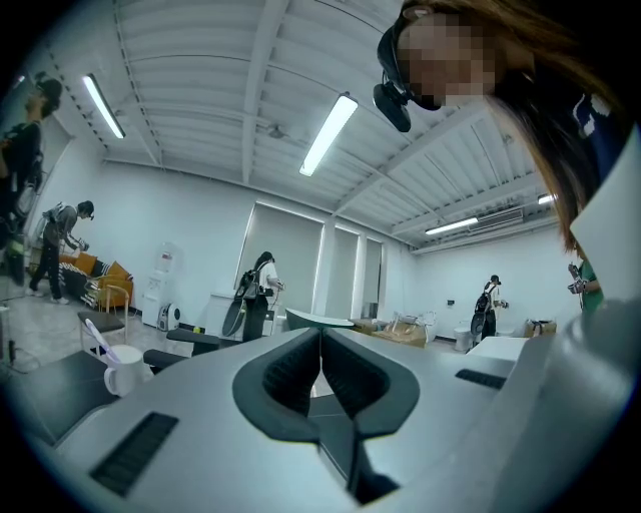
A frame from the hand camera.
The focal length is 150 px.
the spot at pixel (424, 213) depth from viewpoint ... 127 in
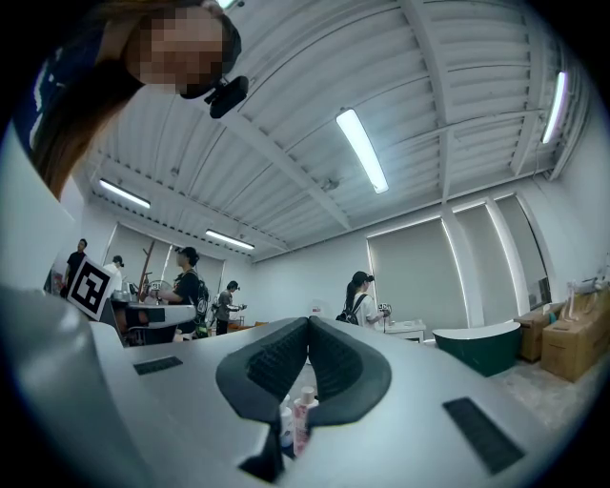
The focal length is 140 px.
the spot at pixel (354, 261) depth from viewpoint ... 127 in
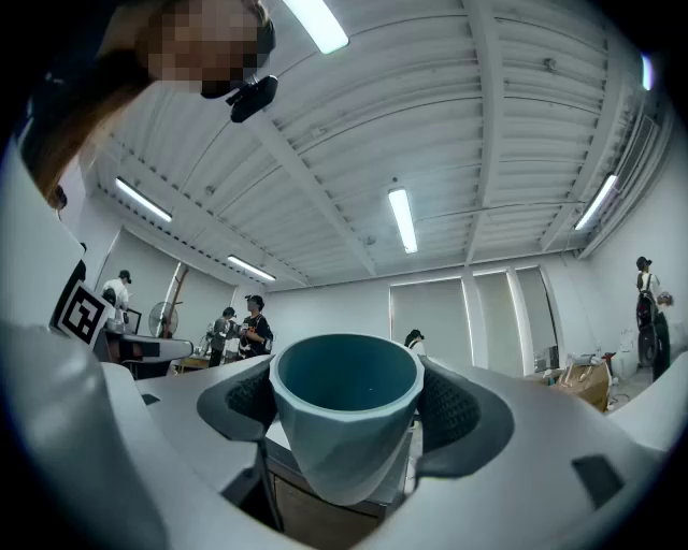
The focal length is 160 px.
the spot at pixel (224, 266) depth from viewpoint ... 172 in
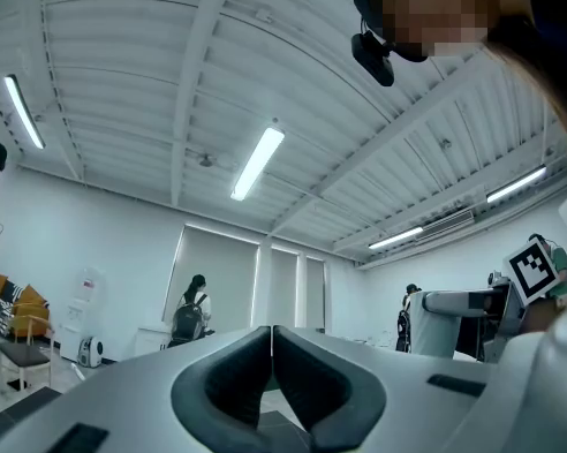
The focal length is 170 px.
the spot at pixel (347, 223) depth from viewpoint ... 148 in
